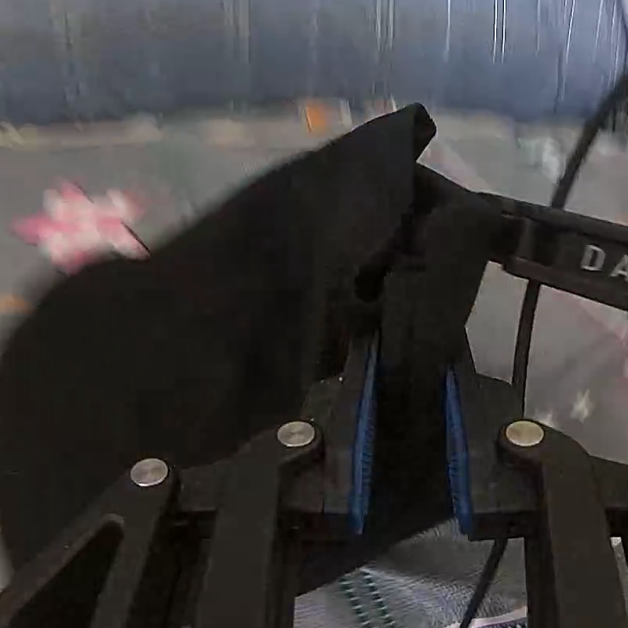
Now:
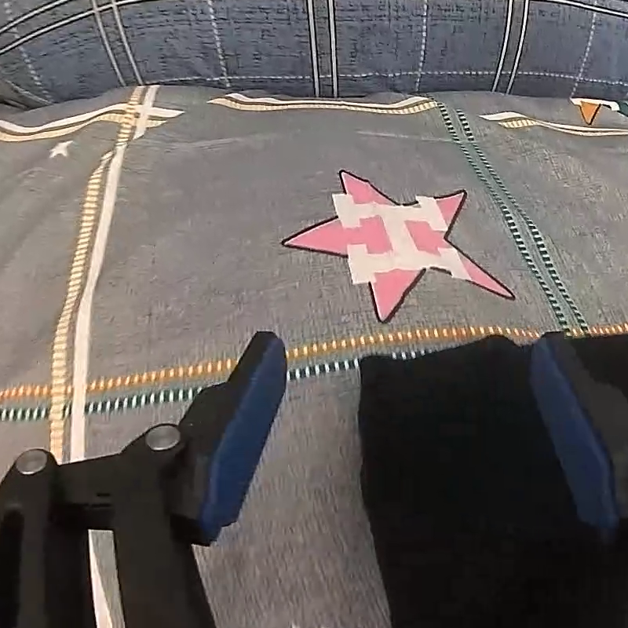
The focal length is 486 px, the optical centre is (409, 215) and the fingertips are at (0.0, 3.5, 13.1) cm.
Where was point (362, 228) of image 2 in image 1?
[65, 223]
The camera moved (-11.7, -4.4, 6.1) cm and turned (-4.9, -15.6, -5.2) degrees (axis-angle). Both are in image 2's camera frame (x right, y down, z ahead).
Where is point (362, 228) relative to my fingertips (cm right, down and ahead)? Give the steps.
In image 1: (65, 223)
Lens distortion: too large to triangulate
Depth: about 24.9 cm
Right of the camera = (x - centre x) * depth / focal length = (362 - 409) * 24.9 / 486 = -2.4 cm
Down from the camera = (y - centre y) * depth / focal length = (228 - 215) * 24.9 / 486 = 0.7 cm
Offset = (right, down, depth) - fingertips = (-2.4, 0.7, 24.9) - (0.0, 3.5, 13.1) = (-2.4, -2.8, 11.8) cm
Would the fingertips close on that exact spot? no
